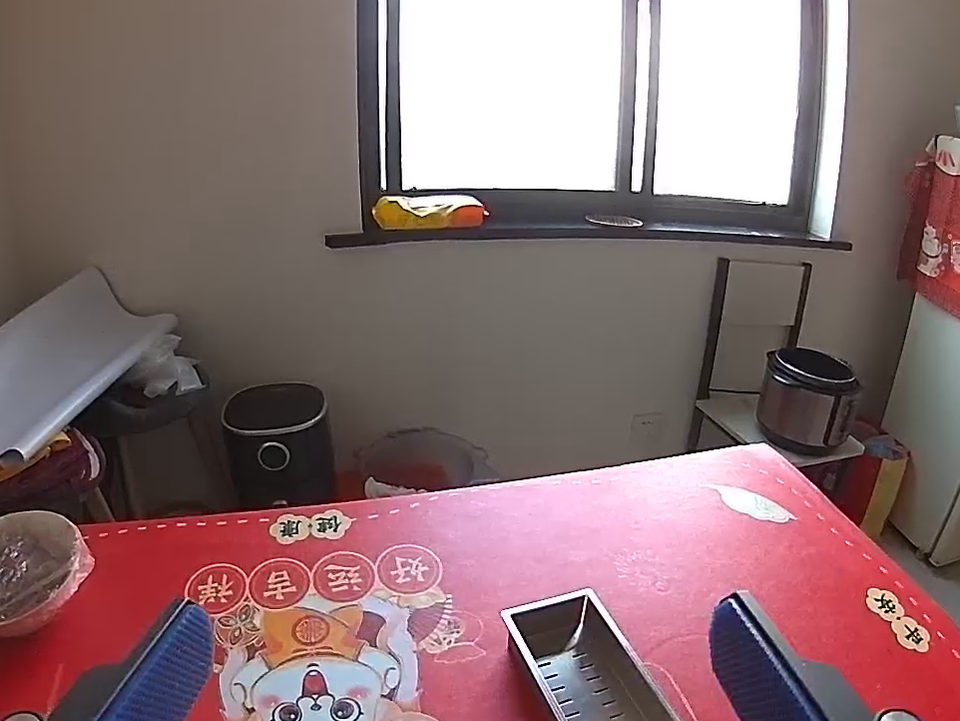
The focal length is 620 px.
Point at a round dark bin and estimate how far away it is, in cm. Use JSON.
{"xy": [274, 427], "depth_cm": 124.0}
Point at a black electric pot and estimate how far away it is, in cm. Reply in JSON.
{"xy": [807, 391], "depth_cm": 134.8}
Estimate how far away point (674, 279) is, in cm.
154.1
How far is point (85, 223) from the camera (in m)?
1.154
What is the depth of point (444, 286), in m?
1.413
